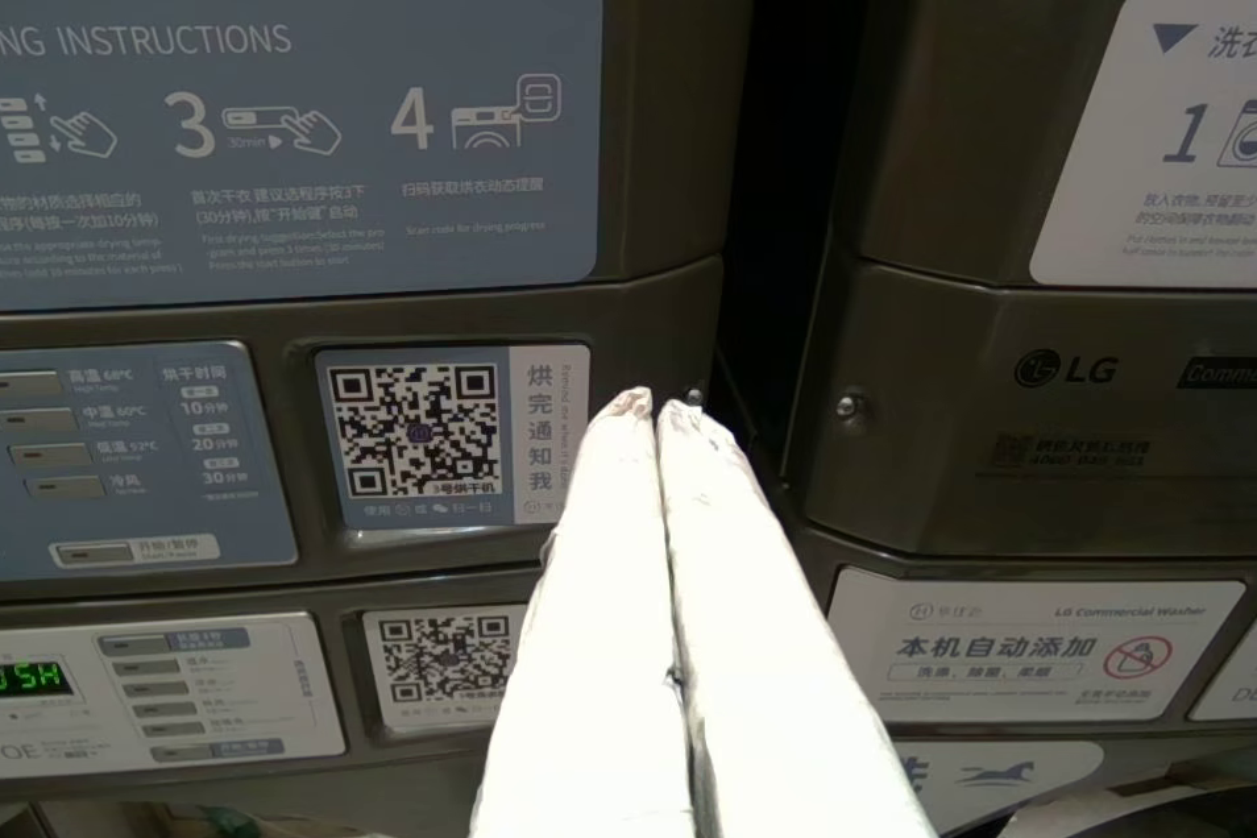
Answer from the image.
What does the QR sticker seen at x=419, y=432 measure across? Tell me briefly. Answer: About 6.1 centimetres.
distance camera the QR sticker seen at x=419, y=432
Answer in a sentence. Answer: That's 33.3 centimetres.
